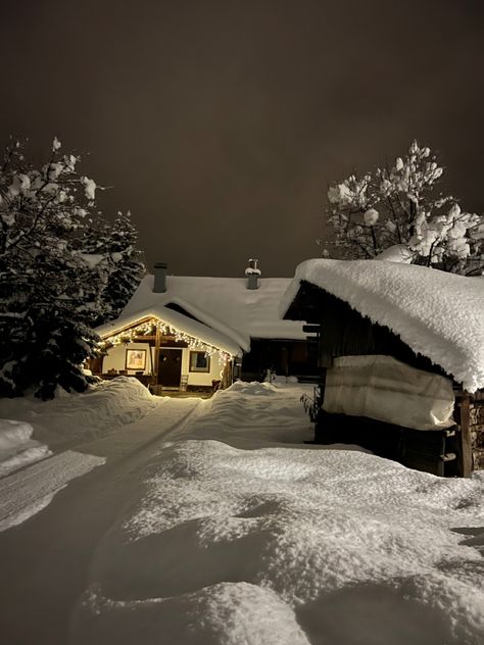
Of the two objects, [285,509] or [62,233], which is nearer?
[285,509]

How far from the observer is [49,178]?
11.9 metres

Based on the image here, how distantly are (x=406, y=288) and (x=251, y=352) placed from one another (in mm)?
17341

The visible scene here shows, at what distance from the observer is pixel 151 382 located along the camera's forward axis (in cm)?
2184

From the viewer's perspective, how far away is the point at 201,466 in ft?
15.9

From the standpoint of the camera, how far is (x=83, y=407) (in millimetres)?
11547

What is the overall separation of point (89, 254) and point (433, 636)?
14.7m

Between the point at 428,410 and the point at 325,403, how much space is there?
304 cm

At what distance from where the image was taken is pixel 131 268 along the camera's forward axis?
3519 cm

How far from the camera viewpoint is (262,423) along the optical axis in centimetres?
1110

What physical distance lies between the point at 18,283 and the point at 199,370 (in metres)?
13.2

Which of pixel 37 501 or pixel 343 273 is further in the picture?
pixel 343 273

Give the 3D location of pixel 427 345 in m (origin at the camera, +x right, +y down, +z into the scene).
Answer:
(2.77, 0.34, 6.03)

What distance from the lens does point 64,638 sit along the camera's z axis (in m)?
2.54

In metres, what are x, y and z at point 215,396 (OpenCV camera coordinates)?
(-1.07, 3.05, 16.66)

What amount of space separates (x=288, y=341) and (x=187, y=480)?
1923 cm

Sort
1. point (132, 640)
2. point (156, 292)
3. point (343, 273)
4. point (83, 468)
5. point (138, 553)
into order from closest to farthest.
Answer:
point (132, 640), point (138, 553), point (83, 468), point (343, 273), point (156, 292)

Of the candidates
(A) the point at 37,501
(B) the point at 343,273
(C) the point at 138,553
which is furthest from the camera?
(B) the point at 343,273

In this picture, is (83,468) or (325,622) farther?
(83,468)

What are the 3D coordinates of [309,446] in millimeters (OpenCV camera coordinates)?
(1238, 2262, 7359)

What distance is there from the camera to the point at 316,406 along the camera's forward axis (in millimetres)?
11383

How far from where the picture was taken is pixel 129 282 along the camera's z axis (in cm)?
3494

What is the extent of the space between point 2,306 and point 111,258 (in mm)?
3738
